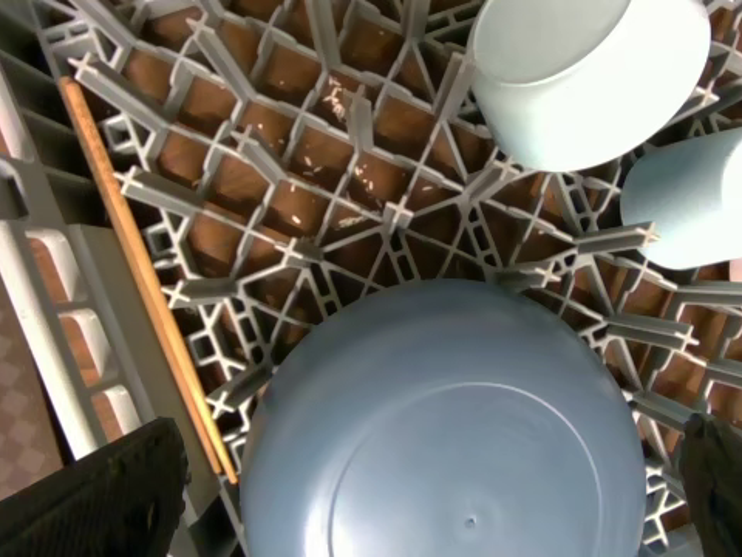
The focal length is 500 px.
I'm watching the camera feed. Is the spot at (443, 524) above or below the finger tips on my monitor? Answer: In the image, the spot at (443, 524) is below the finger tips.
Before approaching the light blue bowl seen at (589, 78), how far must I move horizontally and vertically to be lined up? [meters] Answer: Correction is 0.072 m to the right and 0.059 m up.
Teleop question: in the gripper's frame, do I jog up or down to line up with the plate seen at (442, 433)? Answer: To aim directly at the plate seen at (442, 433), the end effector must shift, in its own frame, down.
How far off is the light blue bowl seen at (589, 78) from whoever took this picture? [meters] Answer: Around 0.217 m.
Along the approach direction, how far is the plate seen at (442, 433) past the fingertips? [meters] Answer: The plate seen at (442, 433) is 0.088 m ahead.
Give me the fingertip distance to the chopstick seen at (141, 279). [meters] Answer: 0.247 m from the fingertips.
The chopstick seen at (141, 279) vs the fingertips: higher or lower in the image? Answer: In the image, the chopstick seen at (141, 279) appears higher than the fingertips.
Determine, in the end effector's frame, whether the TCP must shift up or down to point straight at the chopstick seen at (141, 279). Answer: In the gripper frame, the vertical direction toward the chopstick seen at (141, 279) is down.
